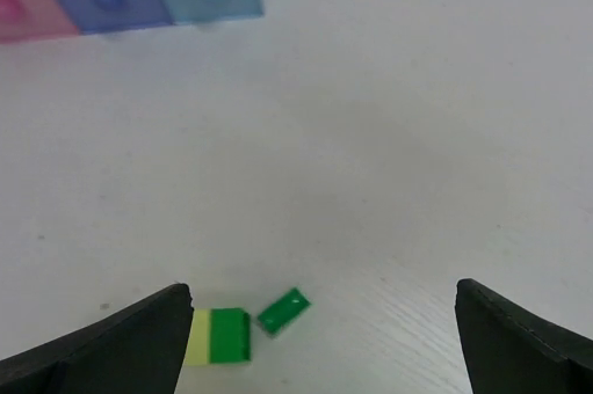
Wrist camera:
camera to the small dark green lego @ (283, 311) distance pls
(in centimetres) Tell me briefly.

Estimated at 29.0 cm.

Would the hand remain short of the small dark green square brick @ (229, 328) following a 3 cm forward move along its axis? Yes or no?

yes

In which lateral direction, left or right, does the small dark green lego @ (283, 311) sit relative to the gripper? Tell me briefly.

For the small dark green lego @ (283, 311), it's left.

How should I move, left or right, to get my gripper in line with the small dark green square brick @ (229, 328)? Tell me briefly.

Going by the photo, left.

